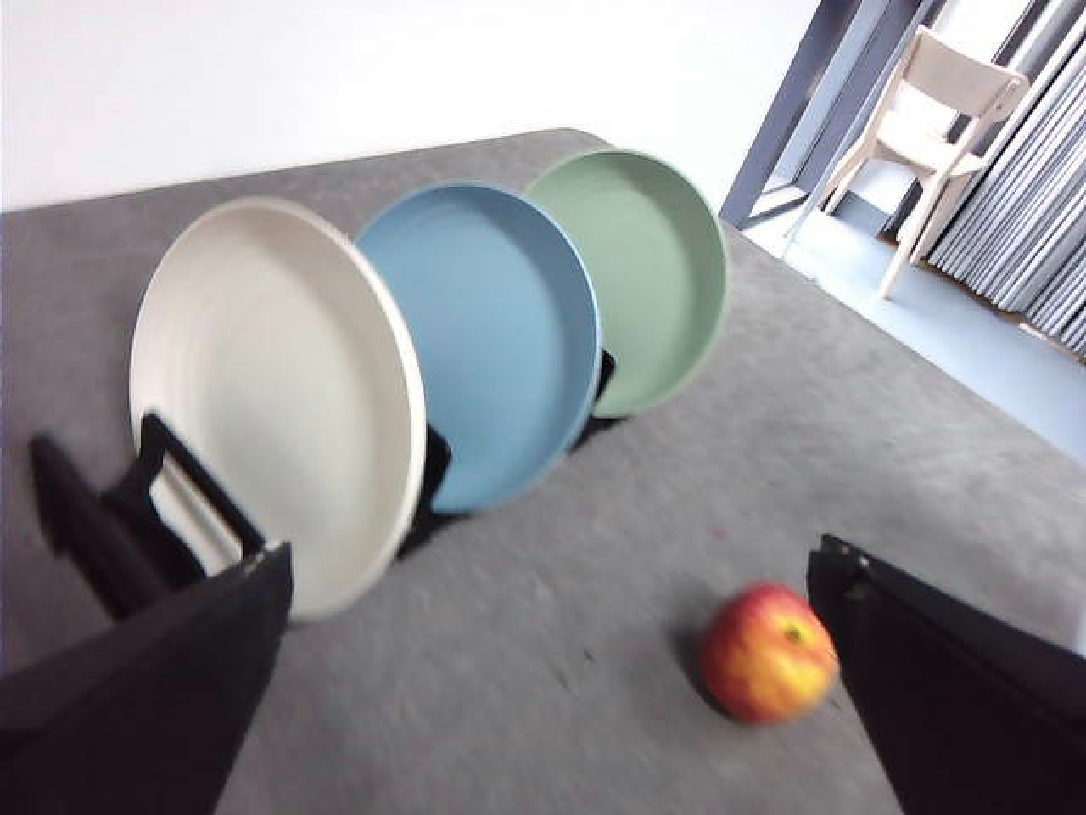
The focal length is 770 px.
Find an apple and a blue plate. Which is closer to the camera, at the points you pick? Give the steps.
Apple: at (767, 649), depth ≈ 43.0 cm
Blue plate: at (484, 275), depth ≈ 48.7 cm
Compare the depths: 43.0 < 48.7
Closer: apple
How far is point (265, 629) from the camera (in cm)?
11.8
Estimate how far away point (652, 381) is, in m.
0.577
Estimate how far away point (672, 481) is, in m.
0.598
